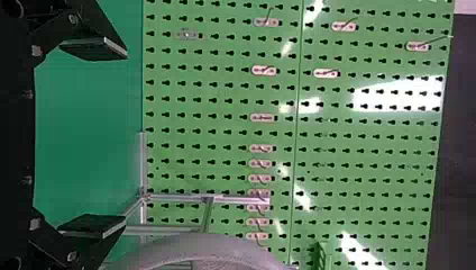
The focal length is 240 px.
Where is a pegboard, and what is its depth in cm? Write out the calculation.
Position in the image: (244, 105)
Endpoints: (148, 135), (438, 135)
Size in pixels = 438 - 148 = 290 px
Physical size: about 97.0 cm
Distance from the camera = focal length * physical size / size in pixels = 240 * 97.0 / 290 = 80.3 cm
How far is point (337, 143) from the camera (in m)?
0.81
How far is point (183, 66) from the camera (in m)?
0.78
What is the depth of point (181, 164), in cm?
78.9
